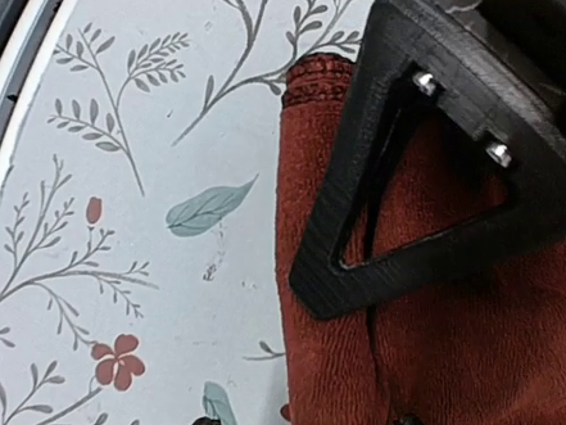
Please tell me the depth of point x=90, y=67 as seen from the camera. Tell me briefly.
13.9 centimetres.

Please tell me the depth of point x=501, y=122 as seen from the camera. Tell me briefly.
7.5 centimetres.

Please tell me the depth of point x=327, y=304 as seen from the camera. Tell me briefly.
11.0 centimetres.

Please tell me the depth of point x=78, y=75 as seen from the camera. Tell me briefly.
13.8 centimetres.

